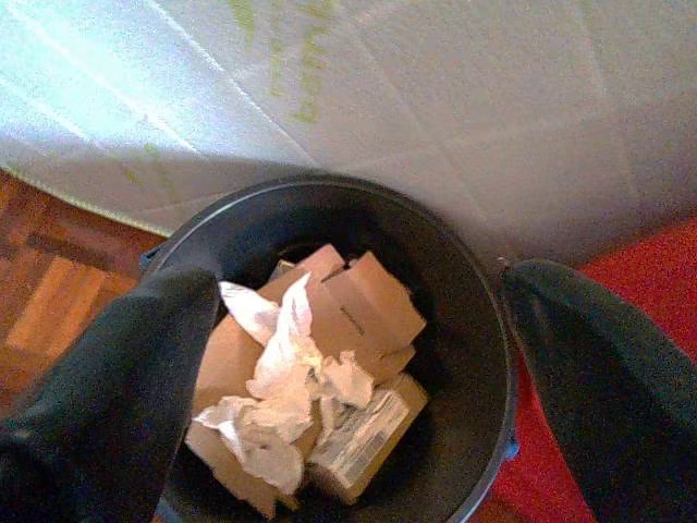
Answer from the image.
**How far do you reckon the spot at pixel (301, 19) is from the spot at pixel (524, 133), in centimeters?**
15.4 centimeters

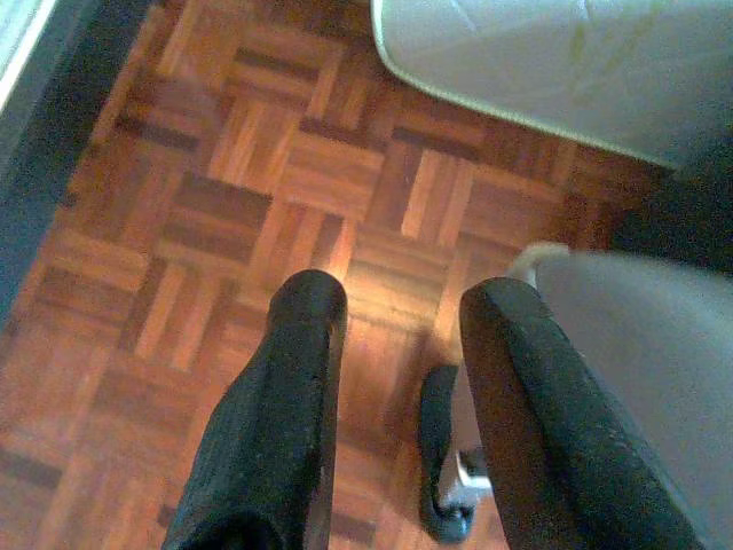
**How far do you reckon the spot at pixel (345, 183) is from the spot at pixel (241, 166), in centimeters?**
14.5 centimeters

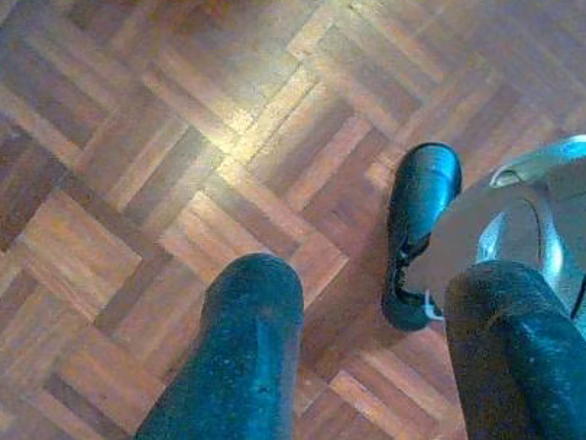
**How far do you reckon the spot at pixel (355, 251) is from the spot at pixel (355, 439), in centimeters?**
21.6 centimeters

